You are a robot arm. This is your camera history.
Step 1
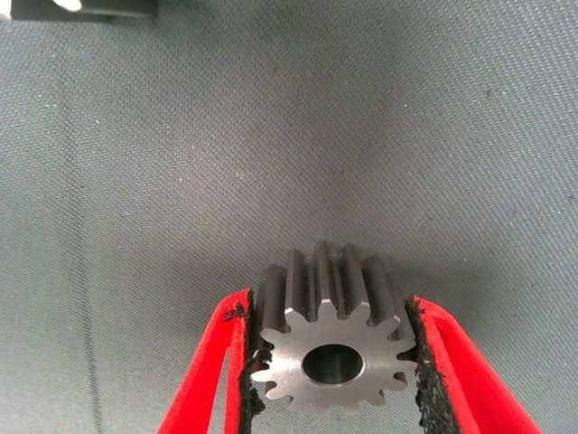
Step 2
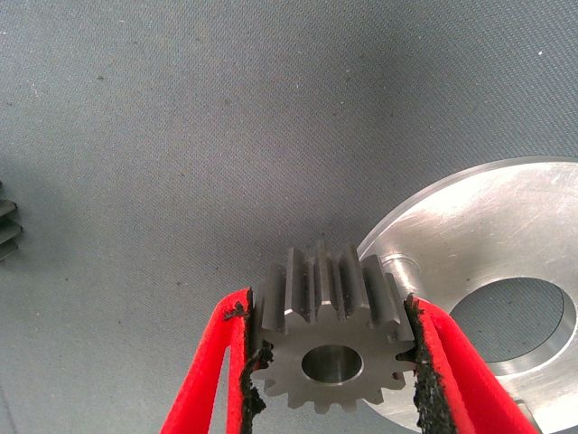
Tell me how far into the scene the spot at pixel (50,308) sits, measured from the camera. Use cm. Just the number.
16.3
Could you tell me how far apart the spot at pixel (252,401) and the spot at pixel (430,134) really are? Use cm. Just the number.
9.8
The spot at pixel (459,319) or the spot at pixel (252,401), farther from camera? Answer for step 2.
spot at pixel (459,319)
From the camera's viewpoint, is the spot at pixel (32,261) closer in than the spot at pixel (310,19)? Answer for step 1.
Nope.
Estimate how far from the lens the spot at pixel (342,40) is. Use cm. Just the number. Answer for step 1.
7.6
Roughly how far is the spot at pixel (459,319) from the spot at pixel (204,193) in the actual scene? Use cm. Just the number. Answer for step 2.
11.8
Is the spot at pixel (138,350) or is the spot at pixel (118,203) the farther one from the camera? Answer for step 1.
spot at pixel (138,350)
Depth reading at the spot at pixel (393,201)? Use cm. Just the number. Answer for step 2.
12.9
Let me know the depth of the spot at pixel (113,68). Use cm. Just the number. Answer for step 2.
11.6
